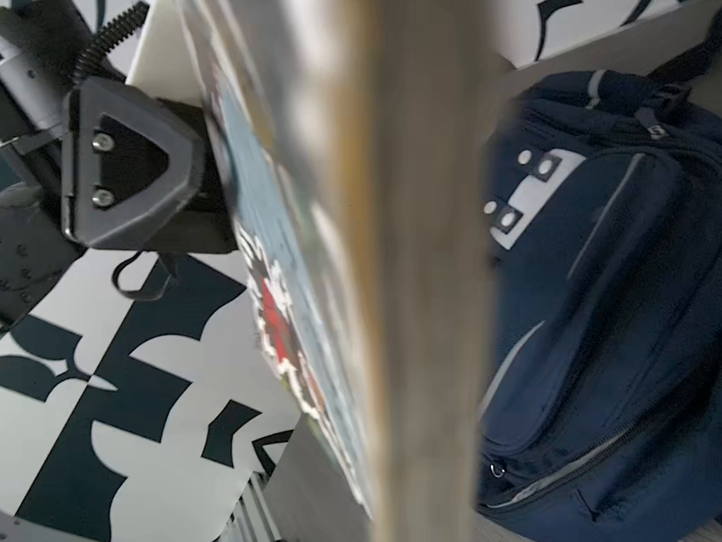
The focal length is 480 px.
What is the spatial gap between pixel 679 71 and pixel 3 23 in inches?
19.65

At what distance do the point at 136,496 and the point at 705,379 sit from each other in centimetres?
79.5

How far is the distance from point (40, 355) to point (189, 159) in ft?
2.104

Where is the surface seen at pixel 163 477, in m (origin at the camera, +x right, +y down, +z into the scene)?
(-0.306, 0.307, 0.776)

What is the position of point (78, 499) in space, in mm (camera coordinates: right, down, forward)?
(-412, 318, 736)

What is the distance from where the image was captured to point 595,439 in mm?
268

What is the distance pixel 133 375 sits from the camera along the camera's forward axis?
0.745m

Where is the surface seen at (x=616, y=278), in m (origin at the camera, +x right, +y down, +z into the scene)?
(0.166, 0.005, 0.297)

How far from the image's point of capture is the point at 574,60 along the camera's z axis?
61.0 cm

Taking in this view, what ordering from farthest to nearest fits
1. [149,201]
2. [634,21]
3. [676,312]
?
1. [634,21]
2. [676,312]
3. [149,201]

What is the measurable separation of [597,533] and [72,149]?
323mm

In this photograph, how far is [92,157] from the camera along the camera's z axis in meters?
0.208

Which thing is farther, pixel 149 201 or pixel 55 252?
pixel 55 252

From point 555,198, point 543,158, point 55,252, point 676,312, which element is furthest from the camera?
point 543,158

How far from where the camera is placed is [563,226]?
0.383 meters

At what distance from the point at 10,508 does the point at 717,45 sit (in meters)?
0.991

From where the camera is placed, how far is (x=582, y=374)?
0.293 meters

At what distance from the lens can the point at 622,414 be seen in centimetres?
25.9

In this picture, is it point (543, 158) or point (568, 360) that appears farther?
point (543, 158)

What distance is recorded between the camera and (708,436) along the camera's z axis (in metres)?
0.217

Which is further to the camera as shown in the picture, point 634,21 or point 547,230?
point 634,21

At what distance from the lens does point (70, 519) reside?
0.733 metres

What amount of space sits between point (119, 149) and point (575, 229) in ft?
1.024
